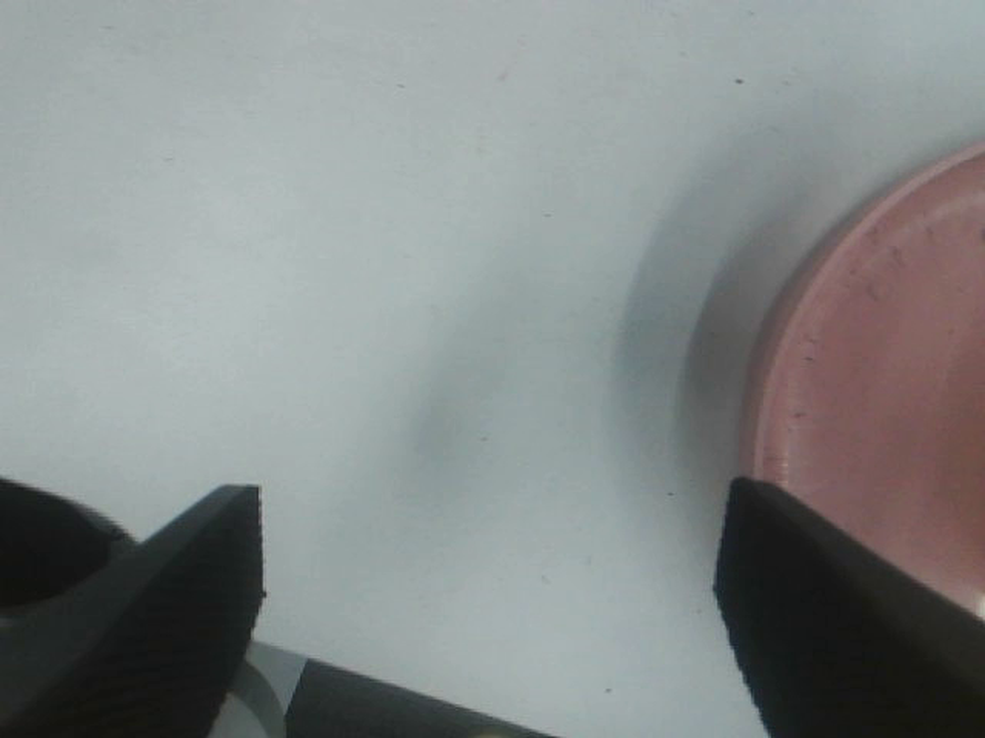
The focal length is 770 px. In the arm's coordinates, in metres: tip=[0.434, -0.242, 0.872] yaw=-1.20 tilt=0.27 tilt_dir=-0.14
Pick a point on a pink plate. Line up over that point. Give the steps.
Pink plate: at (878, 417)
Where the gripper would land: (432, 390)
Error right in the image ~ 0.142 m
Error up in the image ~ -0.010 m
Image right, in the arm's axes = (cos(yaw), sin(yaw)) = (cos(-1.20), sin(-1.20)) = (0.362, -0.932)
Image up, in the arm's axes = (-sin(yaw), cos(yaw)) = (0.932, 0.362)
Move = error right * image right + error up * image up = 0.142 * (0.362, -0.932) + (-0.010) * (0.932, 0.362) = (0.042, -0.136) m
Target = tip + move = (0.434, -0.242) + (0.042, -0.136) = (0.476, -0.378) m
Distance to move = sqrt(0.042**2 + (-0.136)**2) = 0.142 m
Lined up already (within 0.02 m)? 0.142 >= 0.02, so no
